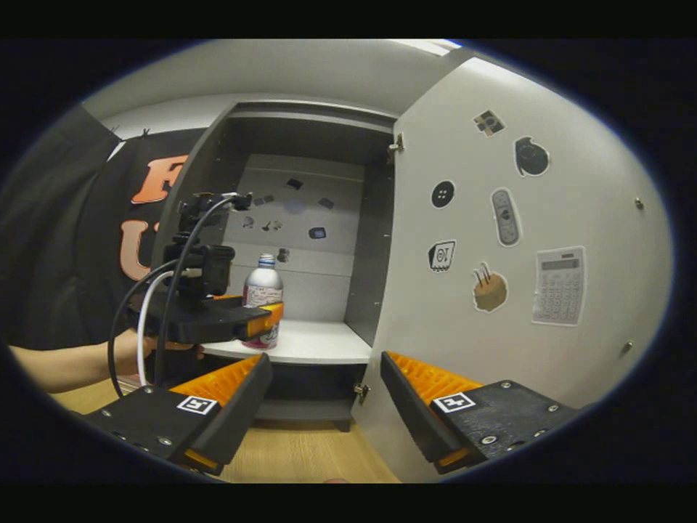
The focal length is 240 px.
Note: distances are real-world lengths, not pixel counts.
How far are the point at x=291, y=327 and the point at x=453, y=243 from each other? ~44.3 centimeters
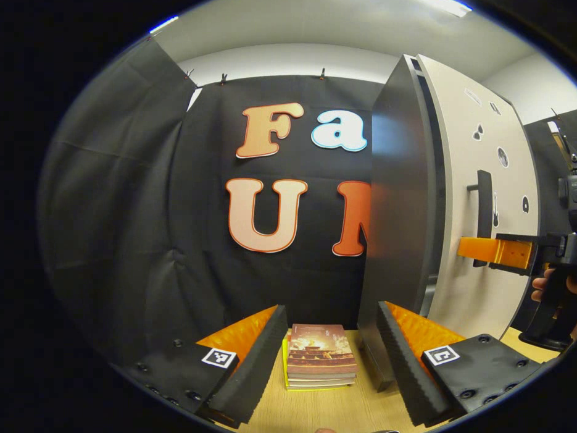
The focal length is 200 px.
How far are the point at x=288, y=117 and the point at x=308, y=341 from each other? ~92.8 centimeters
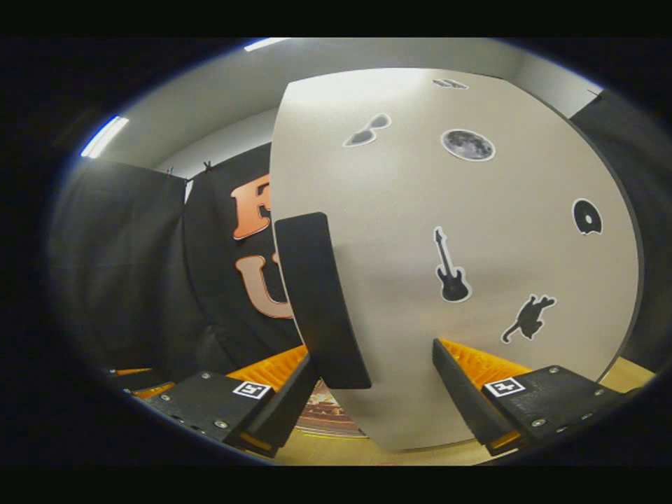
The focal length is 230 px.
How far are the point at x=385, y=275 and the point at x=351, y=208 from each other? ~6.0 centimeters
